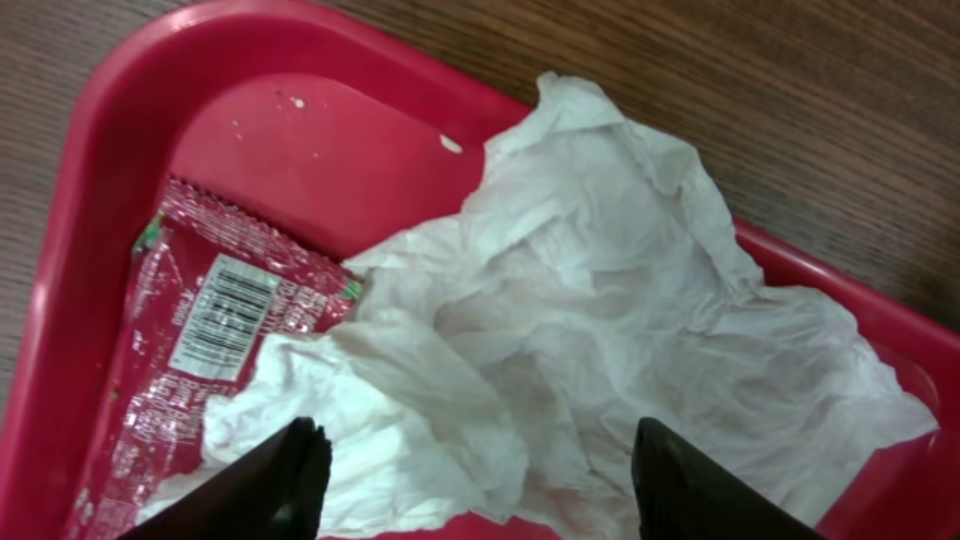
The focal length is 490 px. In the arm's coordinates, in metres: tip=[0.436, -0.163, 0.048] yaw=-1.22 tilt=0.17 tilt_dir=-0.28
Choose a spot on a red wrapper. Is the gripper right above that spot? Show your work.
Red wrapper: pixel (231, 285)
Spot straight below the gripper: (462, 342)
Offset right in the image ≈ -0.062 m
Offset up in the image ≈ 0.017 m
Image right, in the arm's axes = (cos(yaw), sin(yaw)) = (cos(-1.22), sin(-1.22)) = (0.344, -0.939)
Image up, in the arm's axes = (-sin(yaw), cos(yaw)) = (0.939, 0.344)
Move = offset right × image right + offset up × image up = -0.062 × (0.344, -0.939) + 0.017 × (0.939, 0.344) = (-0.005, 0.064) m
New position = tip + move = (0.436, -0.163) + (-0.005, 0.064) = (0.431, -0.099) m
Distance to move = √((-0.005)² + 0.064²) = 0.064 m
Lined up (within 0.02 m)? 0.064 ≥ 0.02, so no
